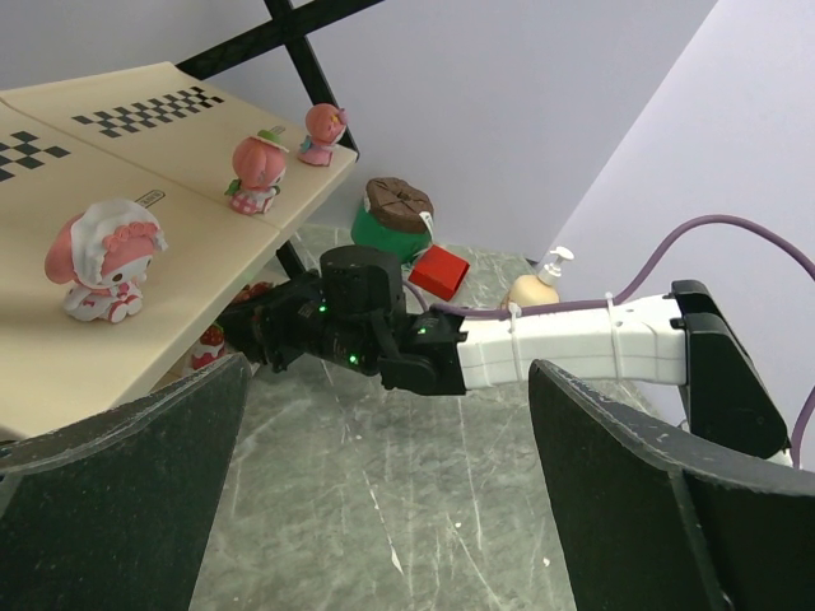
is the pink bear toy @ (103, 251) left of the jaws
Yes.

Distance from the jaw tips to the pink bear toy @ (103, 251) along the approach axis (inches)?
Roughly 3.2 in.

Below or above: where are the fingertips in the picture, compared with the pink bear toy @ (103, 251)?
Below.

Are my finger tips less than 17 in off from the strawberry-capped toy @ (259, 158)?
Yes.

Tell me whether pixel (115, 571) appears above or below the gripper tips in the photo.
Below.

